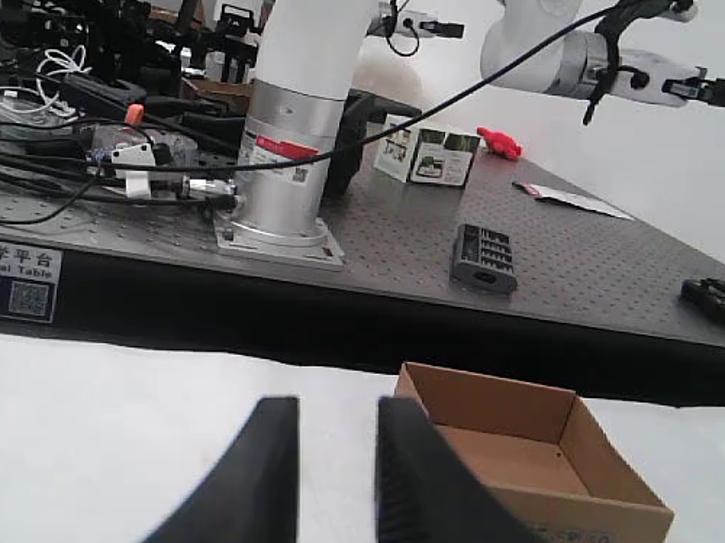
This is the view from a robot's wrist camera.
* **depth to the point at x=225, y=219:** 73.4 cm
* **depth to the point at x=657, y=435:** 67.8 cm
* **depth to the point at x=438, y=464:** 9.3 cm
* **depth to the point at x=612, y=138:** 167.7 cm
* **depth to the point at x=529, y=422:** 60.2 cm
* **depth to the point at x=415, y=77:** 275.2 cm
